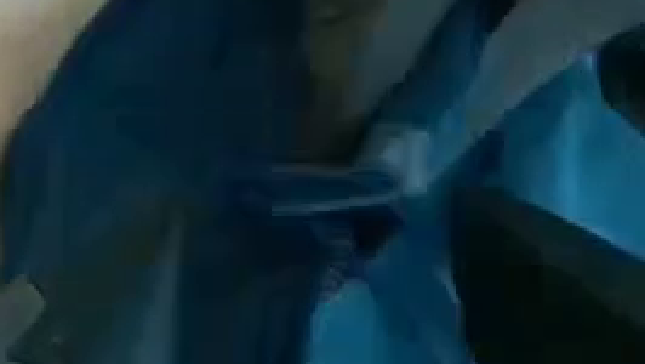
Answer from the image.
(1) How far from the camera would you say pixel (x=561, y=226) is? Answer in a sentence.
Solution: Seen from the camera, pixel (x=561, y=226) lies at a depth of 9.0 cm.
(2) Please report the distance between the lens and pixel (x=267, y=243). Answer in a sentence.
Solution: From the lens, pixel (x=267, y=243) is about 13.6 cm away.
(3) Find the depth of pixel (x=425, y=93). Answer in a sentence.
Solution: The distance from the camera to pixel (x=425, y=93) is 12.2 cm.
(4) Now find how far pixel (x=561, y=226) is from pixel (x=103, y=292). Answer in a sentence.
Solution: Going straight from pixel (x=103, y=292) to pixel (x=561, y=226) covers 5.0 cm.
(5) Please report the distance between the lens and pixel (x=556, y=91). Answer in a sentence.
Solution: Relative to the camera, pixel (x=556, y=91) sits at a depth of 15.1 cm.
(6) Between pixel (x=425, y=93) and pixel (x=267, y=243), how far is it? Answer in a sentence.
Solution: The 3D distance between pixel (x=267, y=243) and pixel (x=425, y=93) comes to 3.7 cm.
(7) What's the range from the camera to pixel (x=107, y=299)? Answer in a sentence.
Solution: In camera coordinates, pixel (x=107, y=299) has a depth of 7.1 cm.
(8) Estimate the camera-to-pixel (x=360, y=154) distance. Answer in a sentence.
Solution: In camera coordinates, pixel (x=360, y=154) has a depth of 11.9 cm.
